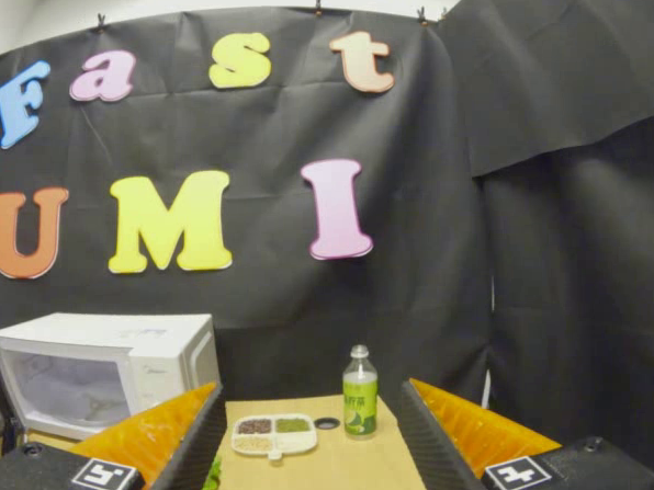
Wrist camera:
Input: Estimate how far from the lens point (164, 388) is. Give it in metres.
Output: 0.45 m.
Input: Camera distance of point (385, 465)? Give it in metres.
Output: 0.46 m.
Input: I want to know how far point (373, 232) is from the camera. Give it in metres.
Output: 0.95 m.
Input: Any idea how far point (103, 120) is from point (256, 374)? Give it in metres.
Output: 0.97 m.
